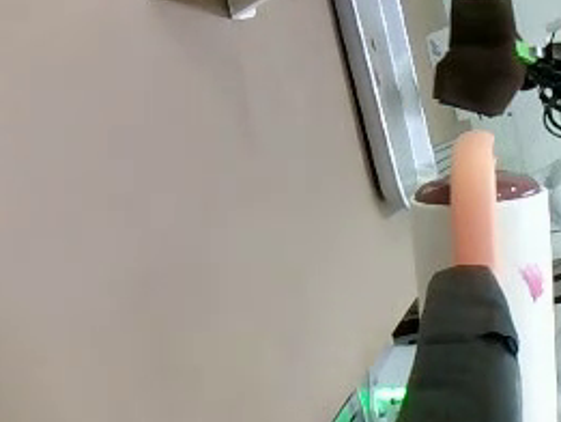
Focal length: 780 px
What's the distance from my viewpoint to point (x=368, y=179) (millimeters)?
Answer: Approx. 872 millimeters.
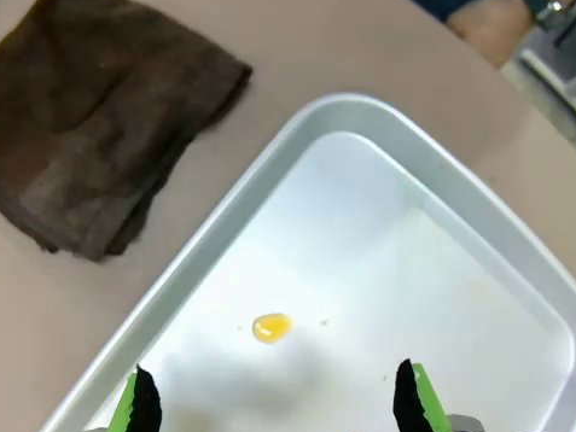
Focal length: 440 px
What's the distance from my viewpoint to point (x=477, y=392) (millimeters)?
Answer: Approx. 260 millimeters.
